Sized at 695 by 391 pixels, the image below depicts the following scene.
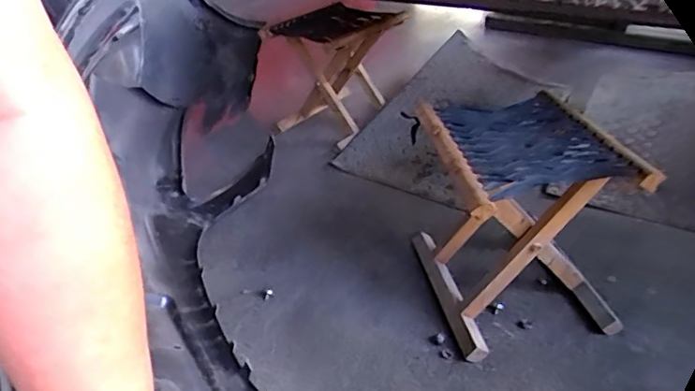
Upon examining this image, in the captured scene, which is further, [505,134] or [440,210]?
[440,210]

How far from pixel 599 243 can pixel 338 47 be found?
0.777 metres

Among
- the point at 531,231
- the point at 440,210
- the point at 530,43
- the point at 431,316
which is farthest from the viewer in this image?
the point at 530,43

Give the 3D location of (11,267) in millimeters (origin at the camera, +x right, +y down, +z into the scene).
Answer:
(-152, 32, 244)

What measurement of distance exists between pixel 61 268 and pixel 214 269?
86.2cm

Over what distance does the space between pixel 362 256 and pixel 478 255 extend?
23.8cm

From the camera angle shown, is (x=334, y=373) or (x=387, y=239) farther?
(x=387, y=239)

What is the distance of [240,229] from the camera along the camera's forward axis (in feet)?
4.066

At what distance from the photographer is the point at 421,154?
1358mm

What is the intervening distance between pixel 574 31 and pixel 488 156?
1586mm

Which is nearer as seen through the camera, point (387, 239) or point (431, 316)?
point (431, 316)

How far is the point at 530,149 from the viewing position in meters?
0.823

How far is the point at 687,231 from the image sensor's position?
110.7cm

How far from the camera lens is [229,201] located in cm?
130.0

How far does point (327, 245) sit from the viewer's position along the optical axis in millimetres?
1191

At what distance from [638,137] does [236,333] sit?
3.487 ft

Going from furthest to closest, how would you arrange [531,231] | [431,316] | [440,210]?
[440,210] > [431,316] > [531,231]

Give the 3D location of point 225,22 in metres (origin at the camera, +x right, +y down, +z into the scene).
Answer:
(-0.370, -0.523, 1.630)

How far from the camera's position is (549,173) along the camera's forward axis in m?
0.761

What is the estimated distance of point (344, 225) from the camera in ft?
4.044

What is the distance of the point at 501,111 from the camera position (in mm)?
920

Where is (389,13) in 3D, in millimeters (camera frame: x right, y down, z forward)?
(115, -503, 1487)

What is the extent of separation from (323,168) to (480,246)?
19.24 inches
